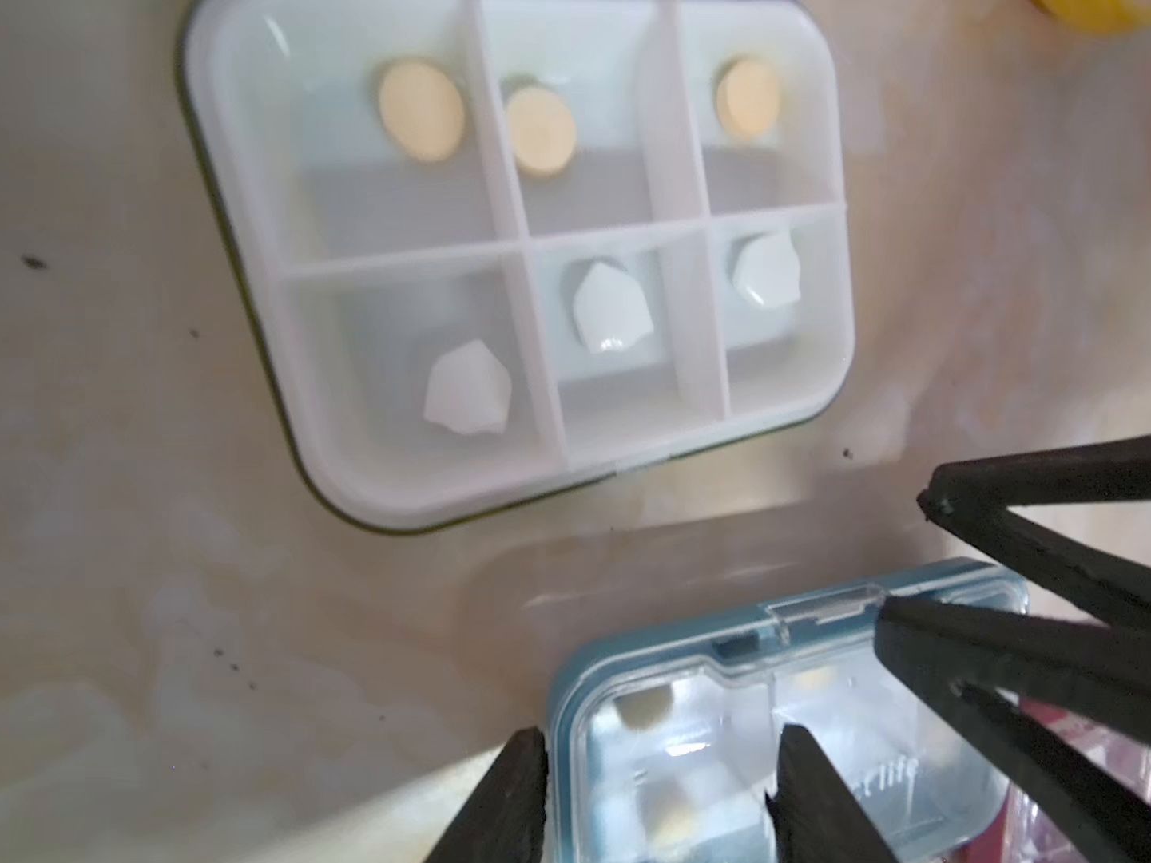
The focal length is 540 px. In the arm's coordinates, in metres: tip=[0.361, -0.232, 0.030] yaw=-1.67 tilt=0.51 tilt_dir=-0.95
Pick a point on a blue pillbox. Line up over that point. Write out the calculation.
Blue pillbox: pixel (710, 789)
Spot straight below the gripper: (631, 740)
Offset right in the image ~ 0.017 m
Offset up in the image ~ -0.014 m
Image right, in the arm's axes = (cos(yaw), sin(yaw)) = (cos(-1.67), sin(-1.67)) = (-0.099, -0.995)
Image up, in the arm's axes = (-sin(yaw), cos(yaw)) = (0.995, -0.099)
Move = offset right * image right + offset up * image up = 0.017 * (-0.099, -0.995) + (-0.014) * (0.995, -0.099) = (-0.016, -0.016) m
New position = tip + move = (0.361, -0.232) + (-0.016, -0.016) = (0.345, -0.248) m
Distance to move = sqrt((-0.016)**2 + (-0.016)**2) = 0.023 m
Lined up before moving (within 0.02 m)? 0.023 >= 0.02, so no
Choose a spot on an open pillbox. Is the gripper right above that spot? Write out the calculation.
Open pillbox: pixel (529, 247)
Spot straight below the gripper: (631, 740)
Offset right in the image ~ -0.019 m
Offset up in the image ~ 0.082 m
Image right, in the arm's axes = (cos(yaw), sin(yaw)) = (cos(-1.67), sin(-1.67)) = (-0.099, -0.995)
Image up, in the arm's axes = (-sin(yaw), cos(yaw)) = (0.995, -0.099)
Move = offset right * image right + offset up * image up = -0.019 * (-0.099, -0.995) + 0.082 * (0.995, -0.099) = (0.083, 0.011) m
New position = tip + move = (0.361, -0.232) + (0.083, 0.011) = (0.444, -0.221) m
Distance to move = sqrt(0.083**2 + 0.011**2) = 0.084 m
Lined up (within 0.02 m)? 0.084 >= 0.02, so no
